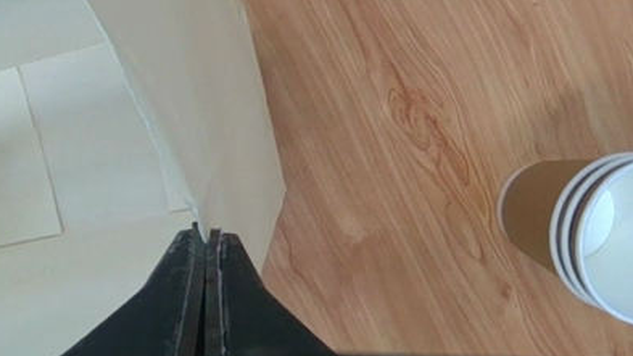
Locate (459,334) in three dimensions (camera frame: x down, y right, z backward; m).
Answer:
(0.107, 0.096, -0.501)

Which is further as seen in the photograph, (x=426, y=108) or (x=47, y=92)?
(x=426, y=108)

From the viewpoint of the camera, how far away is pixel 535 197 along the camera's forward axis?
44.0cm

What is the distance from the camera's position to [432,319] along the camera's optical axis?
49.5cm

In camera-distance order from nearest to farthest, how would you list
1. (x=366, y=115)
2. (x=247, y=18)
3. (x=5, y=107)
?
1. (x=5, y=107)
2. (x=247, y=18)
3. (x=366, y=115)

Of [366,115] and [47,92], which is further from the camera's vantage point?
[366,115]

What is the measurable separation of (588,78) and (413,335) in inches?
8.27

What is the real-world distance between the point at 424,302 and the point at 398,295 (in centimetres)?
1.9

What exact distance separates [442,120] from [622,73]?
5.04 inches

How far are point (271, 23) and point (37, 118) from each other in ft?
0.522

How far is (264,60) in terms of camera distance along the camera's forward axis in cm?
44.6

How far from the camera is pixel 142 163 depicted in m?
0.415

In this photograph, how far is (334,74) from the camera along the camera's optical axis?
459mm

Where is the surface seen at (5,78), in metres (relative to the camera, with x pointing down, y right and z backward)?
(-0.061, -0.188, -0.396)

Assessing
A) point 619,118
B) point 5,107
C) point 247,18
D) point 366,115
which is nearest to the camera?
point 5,107

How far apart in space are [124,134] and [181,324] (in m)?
0.339

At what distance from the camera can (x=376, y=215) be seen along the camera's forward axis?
47.7 cm

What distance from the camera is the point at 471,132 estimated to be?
484mm

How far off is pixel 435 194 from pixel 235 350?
0.411 m

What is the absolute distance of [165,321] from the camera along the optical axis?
0.091 m

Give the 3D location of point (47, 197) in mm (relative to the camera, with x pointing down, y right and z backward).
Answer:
(12, -167, -411)

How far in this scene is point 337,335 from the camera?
1.581ft

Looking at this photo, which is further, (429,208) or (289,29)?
(429,208)
